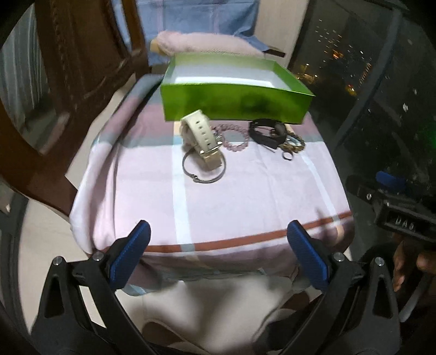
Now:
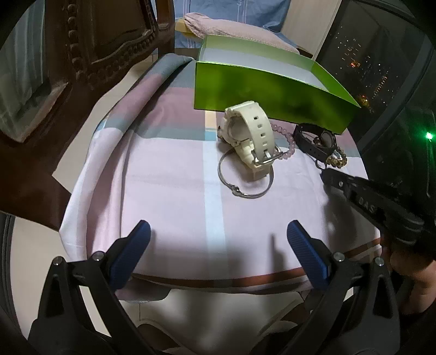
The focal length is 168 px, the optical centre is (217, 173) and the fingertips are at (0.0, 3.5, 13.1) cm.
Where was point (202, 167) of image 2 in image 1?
[170, 164]
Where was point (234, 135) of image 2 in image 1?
[191, 137]
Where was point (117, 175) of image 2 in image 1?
[110, 176]
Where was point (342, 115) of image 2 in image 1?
[300, 106]
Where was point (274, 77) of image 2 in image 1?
[230, 86]
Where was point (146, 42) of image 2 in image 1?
[123, 72]
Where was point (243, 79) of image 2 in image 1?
[203, 91]
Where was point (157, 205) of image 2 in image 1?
[139, 195]
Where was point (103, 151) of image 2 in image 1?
[98, 159]
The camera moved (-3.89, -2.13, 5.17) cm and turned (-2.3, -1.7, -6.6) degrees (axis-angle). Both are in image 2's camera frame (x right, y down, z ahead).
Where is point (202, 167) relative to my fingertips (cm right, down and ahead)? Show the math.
Same point in image 1: (170, 164)
Lens distortion: small
With the camera's turn undone = (170, 164) rotated by (2.3, 1.7, 6.6) degrees = (177, 152)
Shift in x = 177 - 202 = -25 px
Pixels from centre = 177 - 217 = -40 px
Depth = (focal length * move right - pixels from centre * move ahead) / shift = (168 * (-3.89) - (-40) * 5.17) / (-25) = (-653.52 - (-206.8)) / (-25) = -446.72 / (-25) = 17.9 cm
Right of the camera = (x - centre x) * depth / focal length = (202 - 217) * 17.9 / 168 = -1.6 cm
Down from the camera = (y - centre y) * depth / focal length = (167 - 173) * 17.9 / 168 = -0.6 cm
Offset = (right, down, depth) - fingertips = (-1.6, -0.6, 17.9) - (0.0, 3.5, 13.1) = (-1.6, -4.1, 4.8) cm
Would the fingertips close on that exact spot? no
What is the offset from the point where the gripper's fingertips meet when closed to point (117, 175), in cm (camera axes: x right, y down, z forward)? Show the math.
Same point in image 1: (110, 176)
Lens distortion: too large to triangulate
Depth: about 13.7 cm
Right of the camera: about -9.4 cm
Down from the camera: about 0.3 cm
Offset = (right, down, depth) - fingertips = (-9.4, 0.3, 13.7) - (0.0, 3.5, 13.1) = (-9.4, -3.2, 0.6) cm
Would the fingertips close on that exact spot? no
